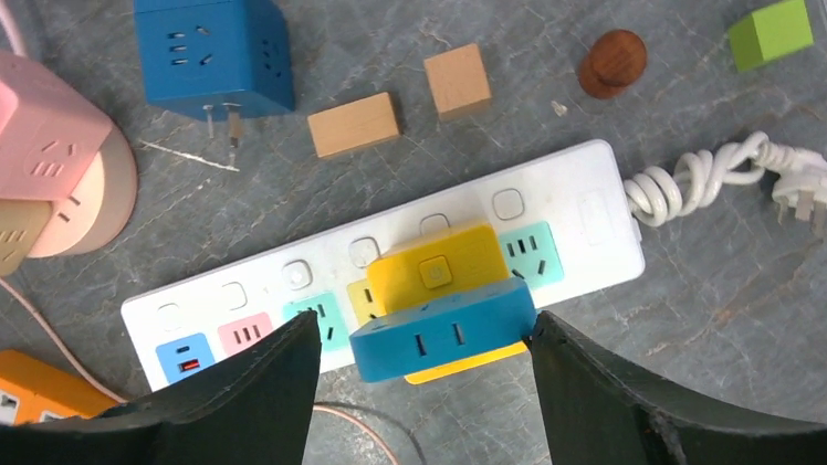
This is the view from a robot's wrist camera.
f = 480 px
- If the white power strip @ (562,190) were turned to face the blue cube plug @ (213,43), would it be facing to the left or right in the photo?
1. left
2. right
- 1. left
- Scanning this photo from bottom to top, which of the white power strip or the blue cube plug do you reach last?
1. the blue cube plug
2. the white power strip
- 1. the blue cube plug
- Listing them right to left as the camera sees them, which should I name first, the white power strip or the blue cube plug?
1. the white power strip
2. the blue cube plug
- 1. the white power strip
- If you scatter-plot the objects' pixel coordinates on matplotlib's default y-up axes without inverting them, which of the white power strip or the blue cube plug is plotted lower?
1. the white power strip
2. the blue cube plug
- 2. the blue cube plug
